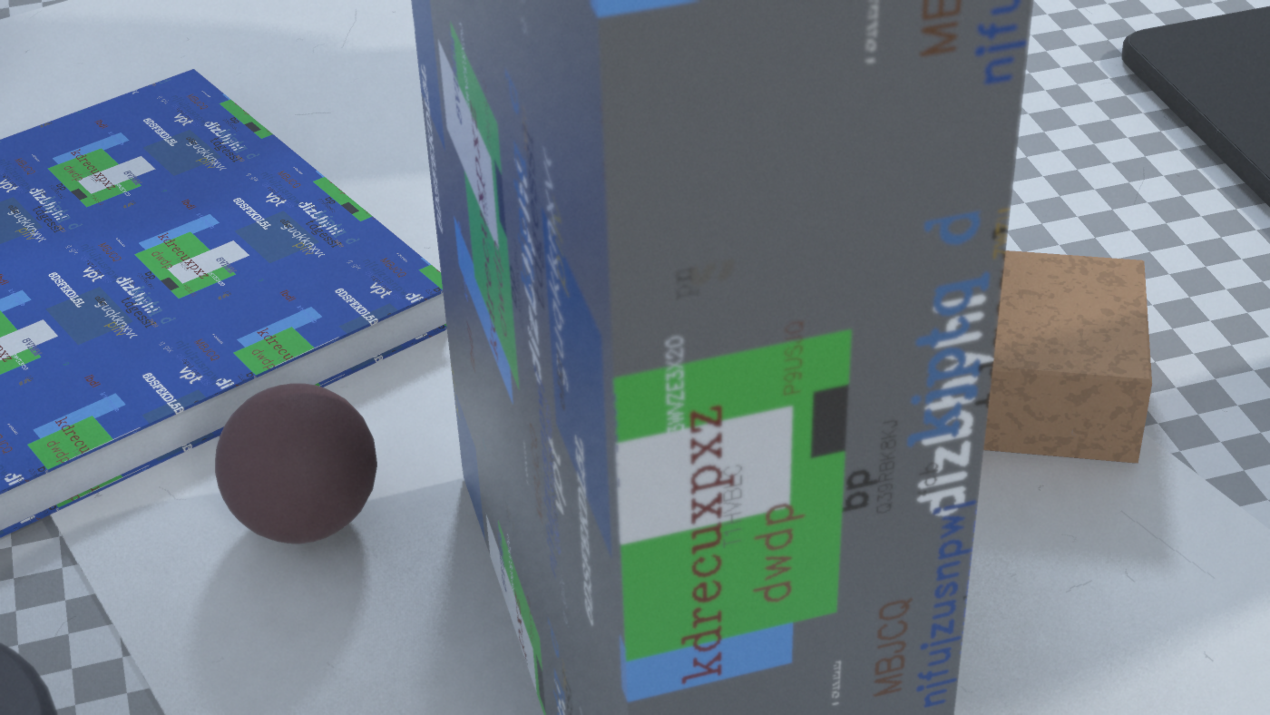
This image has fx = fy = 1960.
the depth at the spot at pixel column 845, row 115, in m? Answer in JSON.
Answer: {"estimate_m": 0.273}
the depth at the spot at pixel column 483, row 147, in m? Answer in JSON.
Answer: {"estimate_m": 0.368}
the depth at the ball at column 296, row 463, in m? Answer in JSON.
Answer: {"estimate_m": 0.468}
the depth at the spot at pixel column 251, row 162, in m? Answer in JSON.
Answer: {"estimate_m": 0.608}
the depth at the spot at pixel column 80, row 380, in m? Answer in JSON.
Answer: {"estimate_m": 0.525}
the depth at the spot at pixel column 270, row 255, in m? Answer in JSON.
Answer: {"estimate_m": 0.569}
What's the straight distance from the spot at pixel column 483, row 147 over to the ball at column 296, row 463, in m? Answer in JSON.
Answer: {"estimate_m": 0.131}
